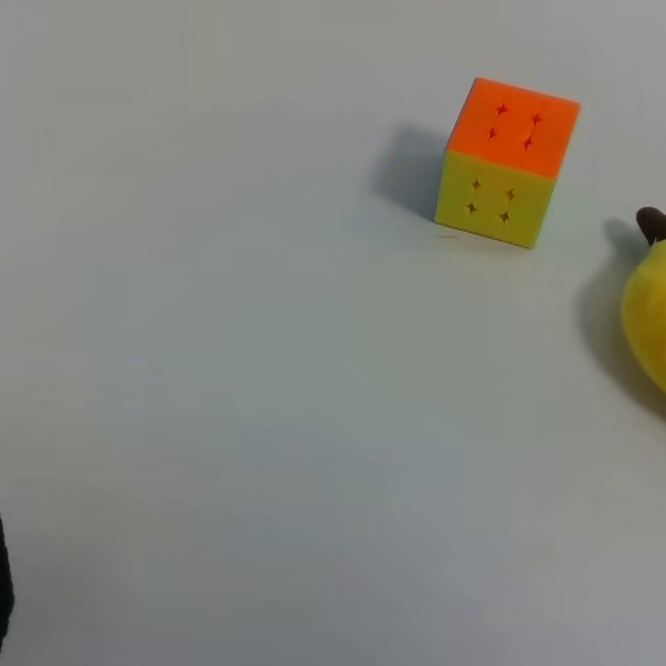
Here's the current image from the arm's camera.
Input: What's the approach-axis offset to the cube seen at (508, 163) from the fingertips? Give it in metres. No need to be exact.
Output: 0.30
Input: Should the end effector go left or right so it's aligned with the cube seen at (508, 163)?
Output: right
